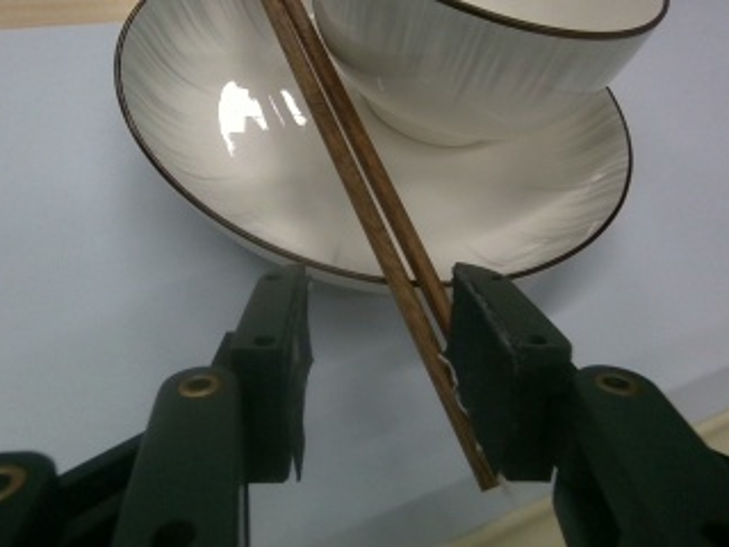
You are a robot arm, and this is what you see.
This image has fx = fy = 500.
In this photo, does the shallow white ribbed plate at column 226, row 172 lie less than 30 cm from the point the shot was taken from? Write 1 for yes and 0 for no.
1
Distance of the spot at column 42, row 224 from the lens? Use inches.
In camera coordinates, the spot at column 42, row 224 has a depth of 5.8 in.
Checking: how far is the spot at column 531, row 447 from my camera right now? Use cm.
The camera is separated from the spot at column 531, row 447 by 7.5 cm.
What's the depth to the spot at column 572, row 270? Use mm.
From the lens, the spot at column 572, row 270 is about 183 mm away.
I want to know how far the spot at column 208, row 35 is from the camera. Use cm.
In camera coordinates, the spot at column 208, row 35 has a depth of 19.0 cm.
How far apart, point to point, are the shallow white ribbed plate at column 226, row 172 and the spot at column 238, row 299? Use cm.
Measured point to point, the shallow white ribbed plate at column 226, row 172 and the spot at column 238, row 299 are 4.6 cm apart.
